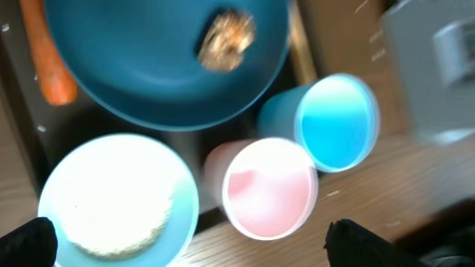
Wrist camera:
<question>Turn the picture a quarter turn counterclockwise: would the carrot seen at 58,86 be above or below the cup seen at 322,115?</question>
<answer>Below.</answer>
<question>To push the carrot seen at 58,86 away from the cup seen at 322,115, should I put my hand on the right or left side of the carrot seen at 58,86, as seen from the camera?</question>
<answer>Right.</answer>
